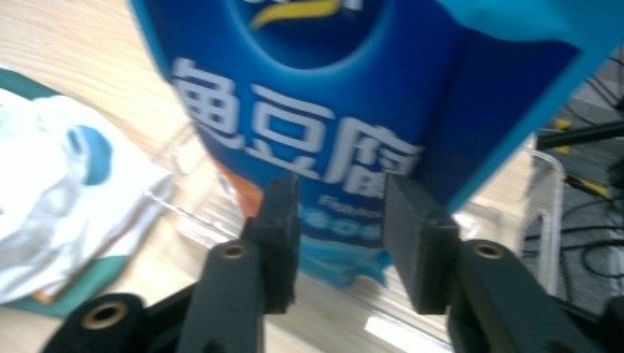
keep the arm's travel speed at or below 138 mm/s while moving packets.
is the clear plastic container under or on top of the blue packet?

under

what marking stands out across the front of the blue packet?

it has big white chinese characters printed across it.

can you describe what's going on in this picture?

a black two-fingered gripper is at a blue snack packet, with a clear plastic container below it on a pale wooden surface. there's a white and green package off to the left, and some dark cables on the right. the picture is a bit blurry.

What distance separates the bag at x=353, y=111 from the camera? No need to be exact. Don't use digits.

Twelve centimetres.

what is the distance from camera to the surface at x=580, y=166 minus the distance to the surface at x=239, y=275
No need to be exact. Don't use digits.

Ninety-seven centimetres.

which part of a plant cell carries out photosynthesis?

the chloroplast

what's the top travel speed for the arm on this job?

138 mm/s

